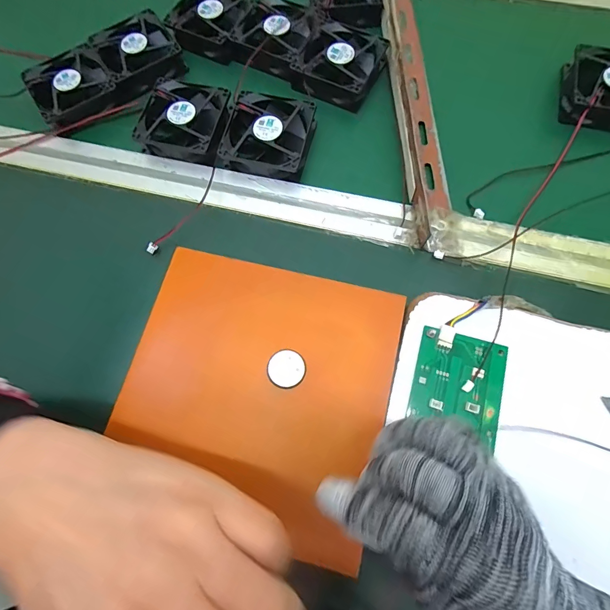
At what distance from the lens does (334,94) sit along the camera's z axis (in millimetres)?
379

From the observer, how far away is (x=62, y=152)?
1.212ft

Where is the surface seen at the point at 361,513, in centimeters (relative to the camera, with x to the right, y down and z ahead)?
(2.7, 9.8, 16.9)

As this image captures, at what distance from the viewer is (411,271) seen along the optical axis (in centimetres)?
34.7

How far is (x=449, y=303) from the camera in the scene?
29.2 centimetres

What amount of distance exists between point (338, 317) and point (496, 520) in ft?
0.581

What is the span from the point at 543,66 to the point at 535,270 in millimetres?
253

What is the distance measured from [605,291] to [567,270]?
1.33 inches

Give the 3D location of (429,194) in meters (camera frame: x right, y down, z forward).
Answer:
(0.119, -0.105, 0.342)

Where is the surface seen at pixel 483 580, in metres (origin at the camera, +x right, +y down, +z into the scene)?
(0.071, 0.109, 0.142)

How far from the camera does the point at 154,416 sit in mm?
271

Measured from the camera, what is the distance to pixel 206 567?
129mm

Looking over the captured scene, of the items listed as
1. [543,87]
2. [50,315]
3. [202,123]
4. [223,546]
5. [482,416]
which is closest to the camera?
[223,546]

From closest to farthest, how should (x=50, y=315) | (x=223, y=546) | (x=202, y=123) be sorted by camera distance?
(x=223, y=546)
(x=202, y=123)
(x=50, y=315)

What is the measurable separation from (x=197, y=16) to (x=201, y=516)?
0.484 m

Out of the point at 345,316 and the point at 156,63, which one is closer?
the point at 345,316

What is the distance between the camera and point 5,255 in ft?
1.508

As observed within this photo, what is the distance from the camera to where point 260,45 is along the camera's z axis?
37.7cm

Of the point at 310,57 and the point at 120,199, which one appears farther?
the point at 120,199

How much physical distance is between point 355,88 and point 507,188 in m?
0.179

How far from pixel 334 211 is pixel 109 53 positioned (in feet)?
0.987

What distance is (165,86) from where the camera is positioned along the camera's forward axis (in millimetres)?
366

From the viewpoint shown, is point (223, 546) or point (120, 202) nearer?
point (223, 546)
